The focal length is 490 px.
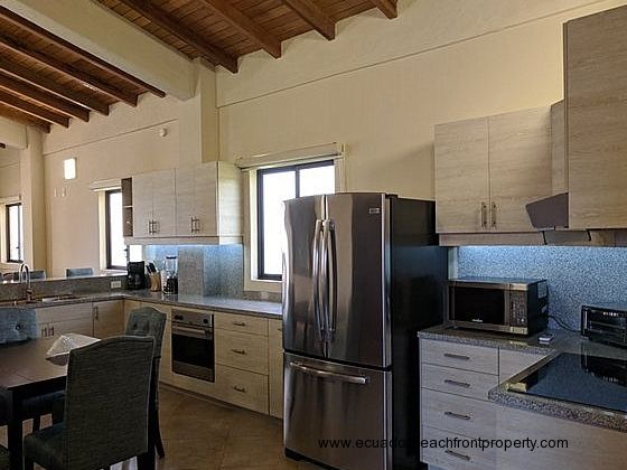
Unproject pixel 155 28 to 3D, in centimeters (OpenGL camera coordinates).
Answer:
(-152, 199, -471)

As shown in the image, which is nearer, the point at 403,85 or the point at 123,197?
the point at 403,85

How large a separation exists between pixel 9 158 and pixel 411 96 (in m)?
8.01

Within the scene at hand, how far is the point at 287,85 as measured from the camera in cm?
444

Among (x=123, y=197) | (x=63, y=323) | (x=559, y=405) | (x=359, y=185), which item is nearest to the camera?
(x=559, y=405)

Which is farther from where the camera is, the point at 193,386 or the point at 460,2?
the point at 193,386

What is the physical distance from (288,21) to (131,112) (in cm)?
280

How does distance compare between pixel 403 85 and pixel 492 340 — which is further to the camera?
pixel 403 85

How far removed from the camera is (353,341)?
2.97 meters

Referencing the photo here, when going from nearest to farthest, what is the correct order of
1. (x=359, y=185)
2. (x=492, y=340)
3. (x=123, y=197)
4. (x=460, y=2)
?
(x=492, y=340)
(x=460, y=2)
(x=359, y=185)
(x=123, y=197)

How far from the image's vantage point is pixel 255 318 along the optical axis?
3922 millimetres

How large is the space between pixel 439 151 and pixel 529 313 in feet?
3.66

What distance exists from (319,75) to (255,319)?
213 cm

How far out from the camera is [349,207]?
117 inches

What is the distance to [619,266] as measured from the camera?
110 inches

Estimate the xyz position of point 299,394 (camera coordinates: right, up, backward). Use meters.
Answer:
(-0.09, -1.05, -3.21)

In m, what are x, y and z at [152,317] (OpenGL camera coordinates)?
(-1.11, -0.57, -3.40)

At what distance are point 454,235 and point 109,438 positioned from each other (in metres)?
2.24

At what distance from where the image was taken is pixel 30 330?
352cm

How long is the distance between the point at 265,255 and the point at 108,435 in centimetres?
267

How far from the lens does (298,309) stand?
323 centimetres

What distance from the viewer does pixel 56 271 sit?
7.69 m

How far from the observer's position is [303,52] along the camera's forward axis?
4294 mm
